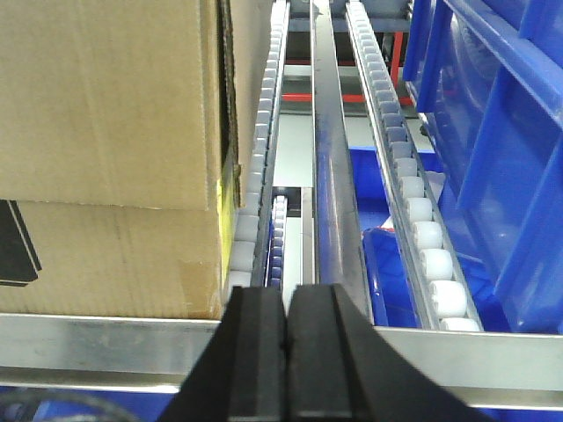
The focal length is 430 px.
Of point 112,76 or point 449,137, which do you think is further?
point 449,137

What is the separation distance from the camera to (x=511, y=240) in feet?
1.081

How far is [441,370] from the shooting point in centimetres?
30.0

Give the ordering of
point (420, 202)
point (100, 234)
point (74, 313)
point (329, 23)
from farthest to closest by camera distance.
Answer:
point (329, 23) > point (420, 202) > point (74, 313) > point (100, 234)

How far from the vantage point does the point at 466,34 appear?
412 mm

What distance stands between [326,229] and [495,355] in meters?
0.153

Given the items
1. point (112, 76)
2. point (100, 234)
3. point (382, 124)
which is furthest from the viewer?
point (382, 124)

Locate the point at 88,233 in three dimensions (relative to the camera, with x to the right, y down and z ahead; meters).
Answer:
(-0.110, 0.021, 0.251)

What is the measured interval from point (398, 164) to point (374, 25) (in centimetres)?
66.3

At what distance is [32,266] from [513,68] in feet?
1.074

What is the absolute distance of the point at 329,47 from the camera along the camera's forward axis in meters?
0.727

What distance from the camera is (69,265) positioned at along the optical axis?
10.56 inches

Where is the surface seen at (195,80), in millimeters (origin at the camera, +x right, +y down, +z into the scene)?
(-36, -49, 184)

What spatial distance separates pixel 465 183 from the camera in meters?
0.398

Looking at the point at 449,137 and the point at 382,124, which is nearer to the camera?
the point at 449,137

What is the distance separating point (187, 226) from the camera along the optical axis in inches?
9.72

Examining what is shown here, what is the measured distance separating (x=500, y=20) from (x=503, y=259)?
0.605 ft

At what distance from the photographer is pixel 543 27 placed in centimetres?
28.3

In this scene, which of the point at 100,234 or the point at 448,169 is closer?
the point at 100,234

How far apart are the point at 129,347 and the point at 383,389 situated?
27.4cm

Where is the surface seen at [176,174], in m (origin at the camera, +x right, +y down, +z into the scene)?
(-0.051, -0.011, 0.213)

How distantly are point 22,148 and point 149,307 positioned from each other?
0.134 m

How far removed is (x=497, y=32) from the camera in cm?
31.7
